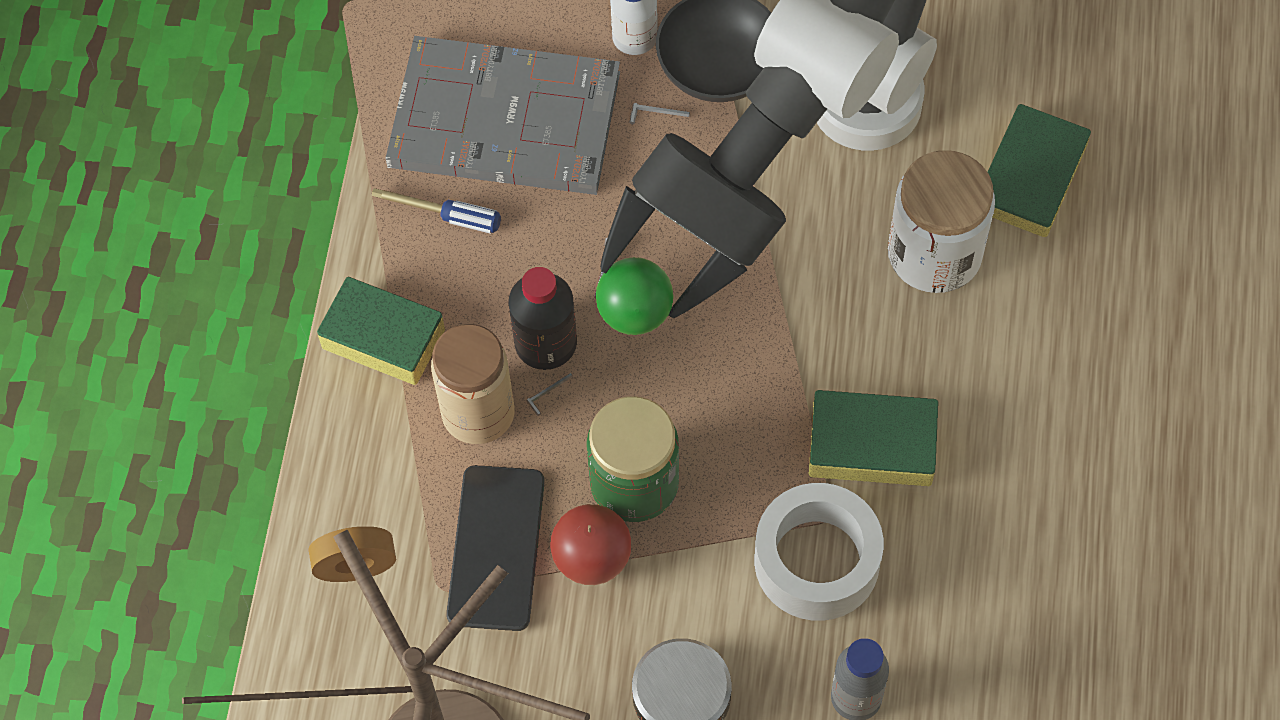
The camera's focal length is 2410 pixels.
(1) Depth reading at the phone at 495,539? (in m) Number only.
Solution: 2.14
(2) What's the depth to the ball at 634,296? (in m) Number only.
Solution: 2.04
(3) Give the depth of the sponge at 873,438 relative to the camera. (in m) Number only.
Solution: 2.15
(4) Between the ball at 634,296 and the phone at 495,539, what's the distance? (in m) Number only.
Solution: 0.27
